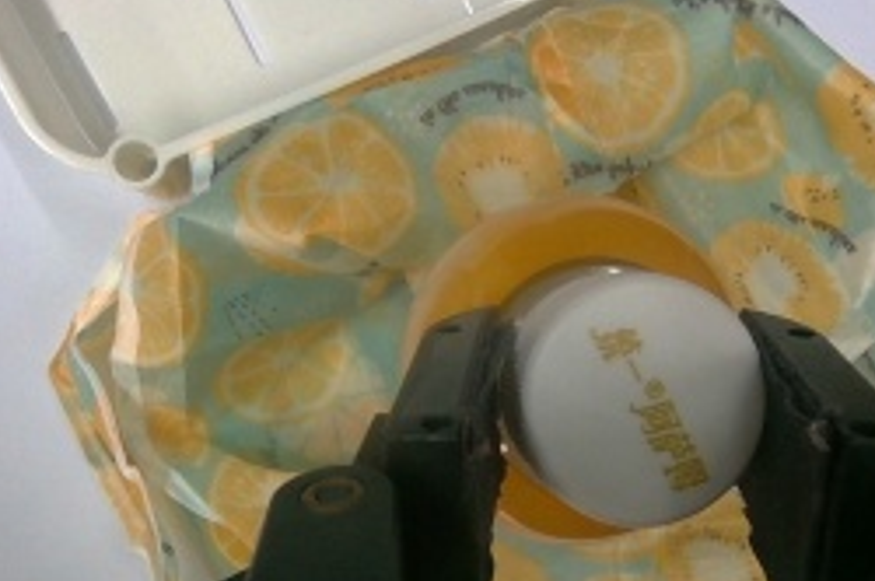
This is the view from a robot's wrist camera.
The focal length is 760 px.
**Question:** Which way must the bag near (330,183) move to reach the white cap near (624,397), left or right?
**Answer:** right

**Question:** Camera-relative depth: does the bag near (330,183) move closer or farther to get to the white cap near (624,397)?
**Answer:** closer

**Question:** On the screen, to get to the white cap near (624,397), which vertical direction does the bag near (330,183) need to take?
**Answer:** down

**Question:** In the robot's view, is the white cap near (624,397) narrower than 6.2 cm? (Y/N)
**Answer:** Y

